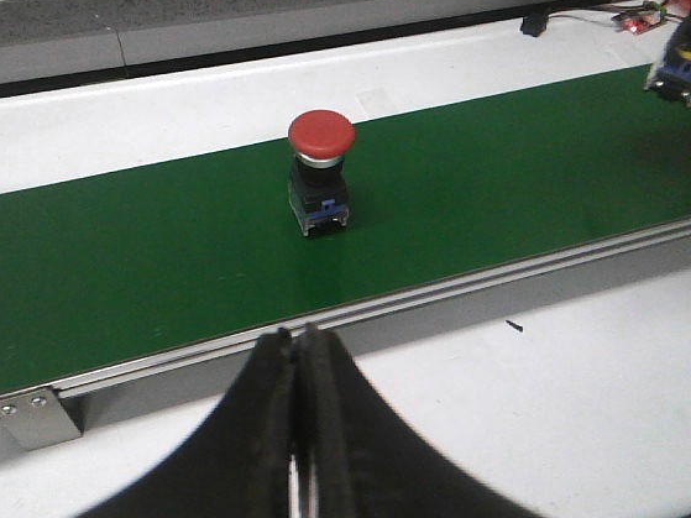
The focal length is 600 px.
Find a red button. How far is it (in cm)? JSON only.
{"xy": [322, 134], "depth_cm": 32.6}
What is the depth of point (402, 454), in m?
0.07
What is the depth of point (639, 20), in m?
0.64
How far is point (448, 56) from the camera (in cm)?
61.5
